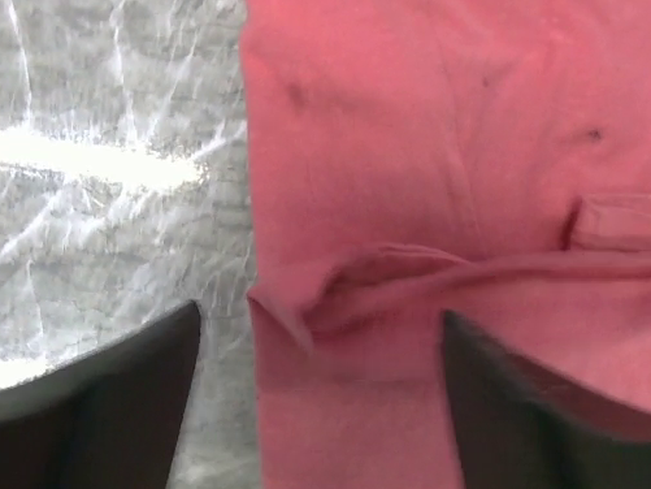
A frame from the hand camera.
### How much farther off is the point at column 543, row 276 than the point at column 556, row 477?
0.156 m

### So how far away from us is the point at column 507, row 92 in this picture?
0.212 m

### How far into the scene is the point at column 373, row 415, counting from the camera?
0.211 m

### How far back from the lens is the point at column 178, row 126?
0.196 m

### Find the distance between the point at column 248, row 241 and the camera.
0.205 m

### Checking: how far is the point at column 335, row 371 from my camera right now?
0.207 m

